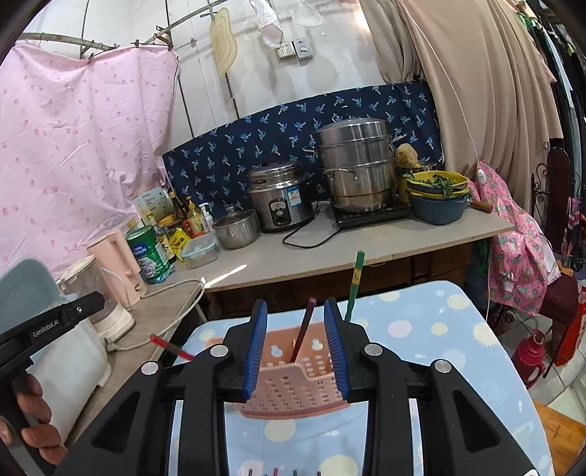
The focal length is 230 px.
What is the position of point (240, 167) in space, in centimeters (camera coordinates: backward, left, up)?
(-112.9, 26.6, 35.6)

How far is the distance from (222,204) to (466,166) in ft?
4.24

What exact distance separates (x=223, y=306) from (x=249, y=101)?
3.325 feet

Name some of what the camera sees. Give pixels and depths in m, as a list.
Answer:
- holder (294, 388): 0.253 m
- dark maroon chopstick (303, 329): 0.238 m
- table (437, 335): 0.345 m
- green chopstick (355, 282): 0.264 m

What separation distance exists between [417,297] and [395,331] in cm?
11.3

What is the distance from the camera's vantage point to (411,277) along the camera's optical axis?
2.518 ft

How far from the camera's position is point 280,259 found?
0.74m

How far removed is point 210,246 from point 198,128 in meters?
0.76

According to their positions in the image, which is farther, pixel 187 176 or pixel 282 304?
pixel 187 176

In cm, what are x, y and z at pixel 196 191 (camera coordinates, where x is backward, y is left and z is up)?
(-121.4, 54.0, 26.1)

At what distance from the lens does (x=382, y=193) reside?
0.77 metres

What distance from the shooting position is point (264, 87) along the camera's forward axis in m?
1.04

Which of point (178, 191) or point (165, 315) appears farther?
point (178, 191)

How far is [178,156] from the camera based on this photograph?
43.87 inches

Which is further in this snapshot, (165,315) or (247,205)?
(247,205)

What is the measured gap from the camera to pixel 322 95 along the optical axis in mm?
947

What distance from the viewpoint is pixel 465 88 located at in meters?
0.69

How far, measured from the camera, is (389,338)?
15.04 inches
